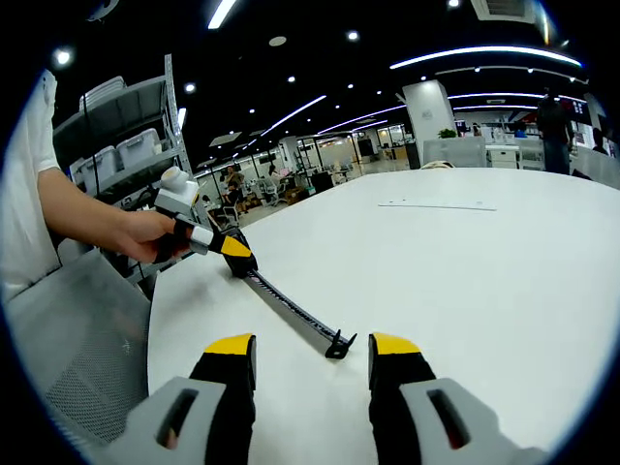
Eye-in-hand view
How far into the scene is the hook at <338, 345>, counting from the camera?
[a] 0.08 metres [b] 0.15 metres [c] 0.02 metres [d] 0.04 metres
Answer:
b
The hook at <338, 345> is how far from the spot at <343, 353>?
Answer:
0.01 metres
How much distance lies between the spot at <266, 202> and the spot at <300, 332>, point to point?
[a] 3.37 metres [b] 5.48 metres [c] 8.90 metres
Answer:
b
Now find how far the spot at <418, 115> is from the spot at <342, 166>.
[a] 1.65 metres [b] 2.47 metres
Answer:
b
depth of the spot at <342, 166>
[a] 3.19 metres [b] 4.94 metres
Answer:
b
Is the gap between the camera and the spot at <294, 152> smaller than 10 metres?
[a] Yes [b] No
Answer:
a
Need depth of the spot at <418, 115> from the camera.
[a] 3.98 metres [b] 1.23 metres [c] 0.68 metres [d] 2.21 metres
Answer:
a
What's the distance from my viewpoint to the spot at <300, 332>?
[a] 0.09 metres [b] 0.02 metres [c] 0.04 metres [d] 0.19 metres
Answer:
d
